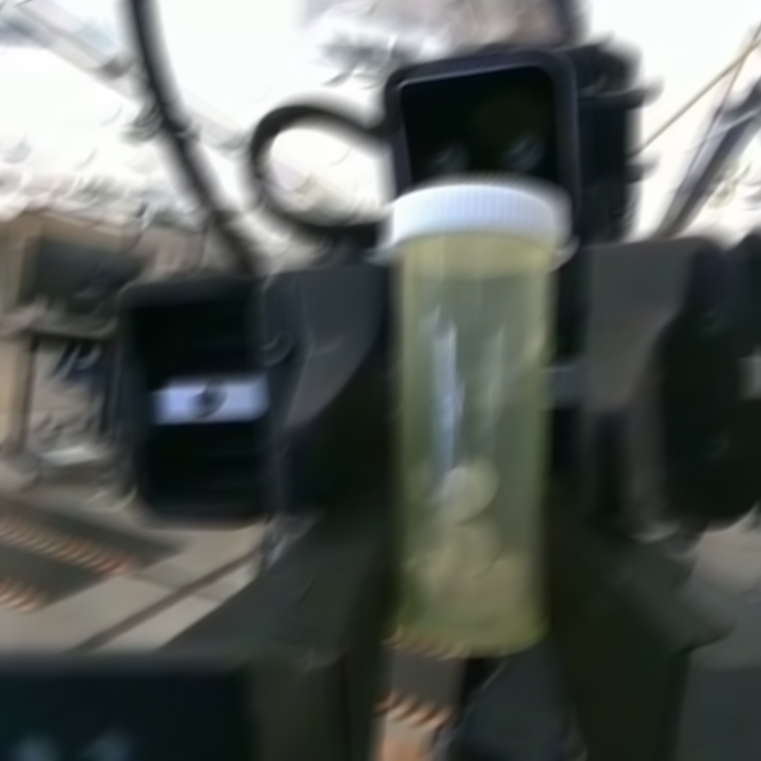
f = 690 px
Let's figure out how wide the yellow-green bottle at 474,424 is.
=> 21mm
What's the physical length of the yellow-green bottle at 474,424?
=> 64mm
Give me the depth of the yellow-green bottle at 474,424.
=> 95mm
